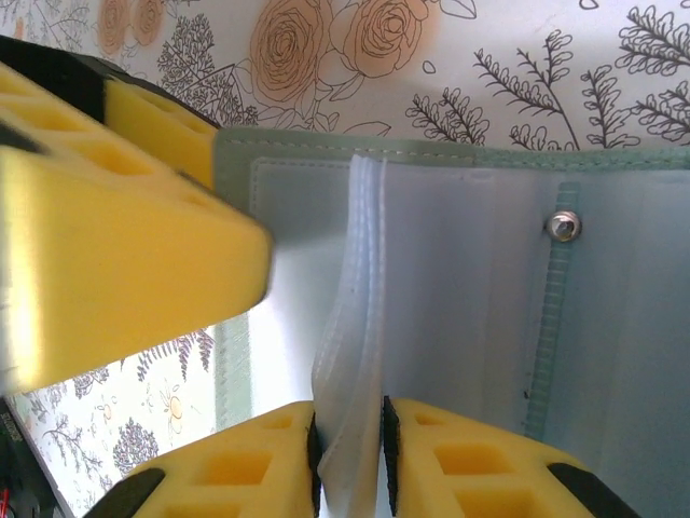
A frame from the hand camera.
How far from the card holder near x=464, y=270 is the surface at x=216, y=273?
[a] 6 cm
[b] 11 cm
a
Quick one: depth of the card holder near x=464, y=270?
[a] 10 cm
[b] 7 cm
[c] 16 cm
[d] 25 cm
a
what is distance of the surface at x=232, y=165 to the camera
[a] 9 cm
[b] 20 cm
a
